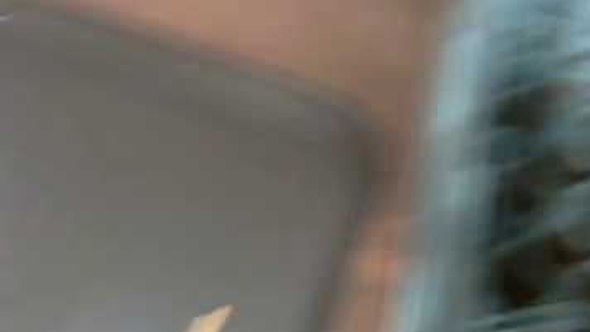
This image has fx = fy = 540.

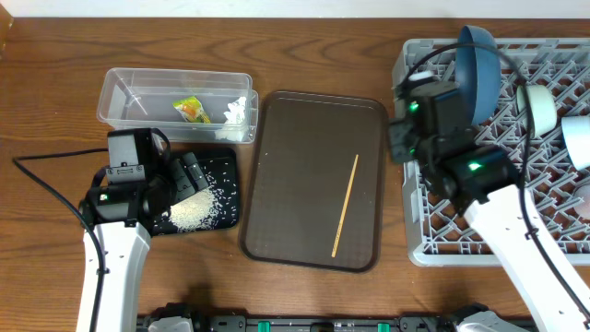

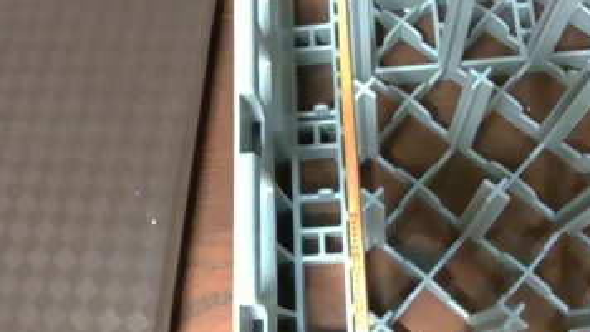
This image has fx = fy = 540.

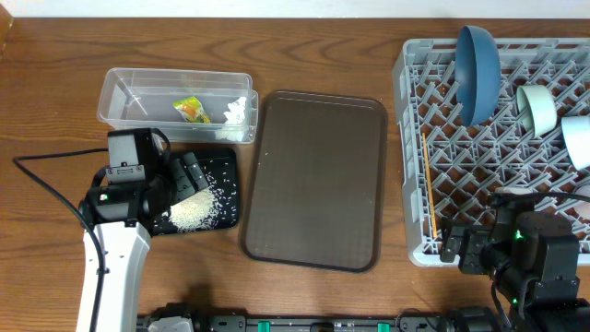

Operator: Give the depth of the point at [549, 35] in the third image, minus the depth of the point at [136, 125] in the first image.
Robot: -50mm
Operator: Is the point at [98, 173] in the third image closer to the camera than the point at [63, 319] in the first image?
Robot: no
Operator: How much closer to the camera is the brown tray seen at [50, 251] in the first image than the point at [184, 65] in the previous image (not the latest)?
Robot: 59mm
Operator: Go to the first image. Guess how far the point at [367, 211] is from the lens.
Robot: 325mm
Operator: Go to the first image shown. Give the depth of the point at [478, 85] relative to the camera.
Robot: 351mm
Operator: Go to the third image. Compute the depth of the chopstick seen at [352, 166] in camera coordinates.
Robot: 310mm
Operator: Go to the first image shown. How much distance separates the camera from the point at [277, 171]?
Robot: 334mm
